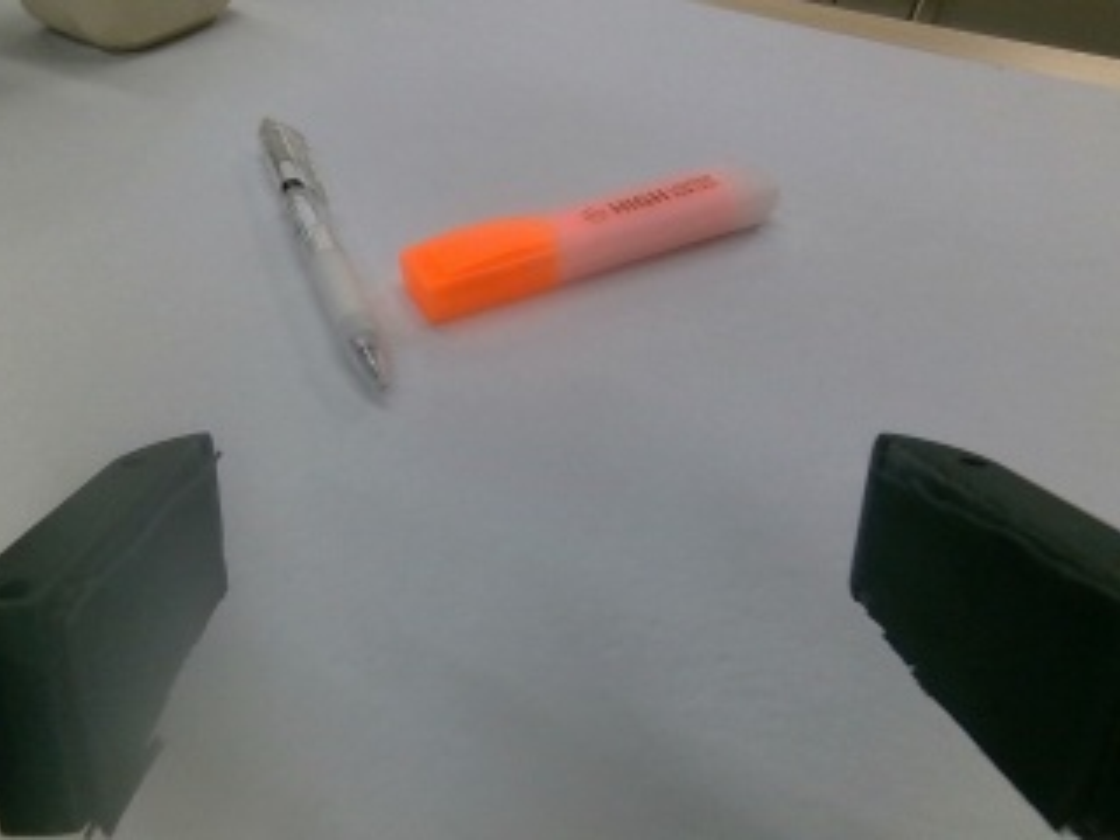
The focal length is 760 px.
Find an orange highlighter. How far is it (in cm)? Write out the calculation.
Position in the image: (498, 260)
Edges: (580, 205), (600, 272)
Size in the image = sqrt((600 - 580)^2 + (272 - 205)^2) = 70 px
True size: about 2.1 cm
Distance = focal length * true size / size in the image = 760 * 2.1 / 70 = 22.8 cm
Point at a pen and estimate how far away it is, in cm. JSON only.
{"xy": [330, 271], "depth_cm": 21.2}
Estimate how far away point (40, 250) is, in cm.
23.6
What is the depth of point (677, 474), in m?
0.17
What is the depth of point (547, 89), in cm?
31.1
